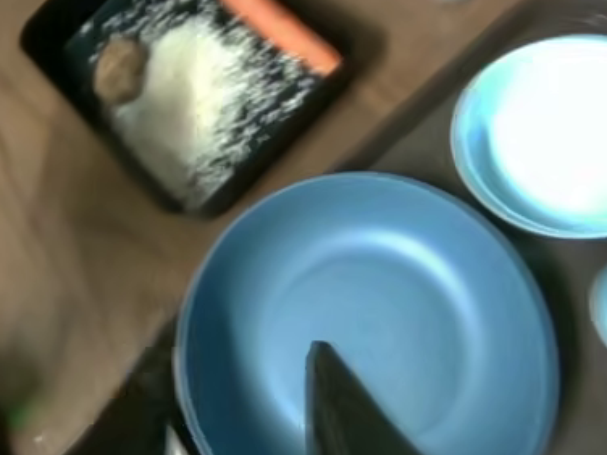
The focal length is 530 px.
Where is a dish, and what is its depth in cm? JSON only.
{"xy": [362, 265], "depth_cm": 34.1}
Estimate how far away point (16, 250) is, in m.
0.454
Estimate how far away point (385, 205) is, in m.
0.330
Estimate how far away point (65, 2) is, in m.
0.481
